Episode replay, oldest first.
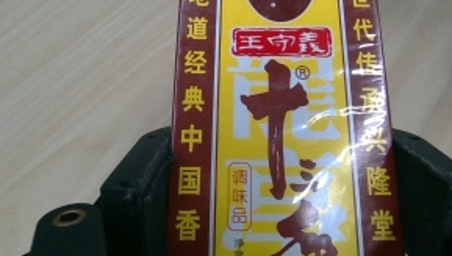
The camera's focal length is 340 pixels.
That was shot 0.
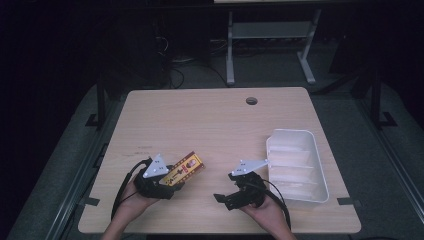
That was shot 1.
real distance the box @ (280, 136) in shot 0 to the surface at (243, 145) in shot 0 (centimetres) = 0.9
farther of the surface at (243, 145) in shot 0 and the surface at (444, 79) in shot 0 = surface at (444, 79) in shot 0
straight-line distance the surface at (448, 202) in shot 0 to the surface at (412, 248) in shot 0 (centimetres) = 1.8
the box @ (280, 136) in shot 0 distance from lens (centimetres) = 7.9
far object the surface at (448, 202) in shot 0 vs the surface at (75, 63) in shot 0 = surface at (75, 63) in shot 0
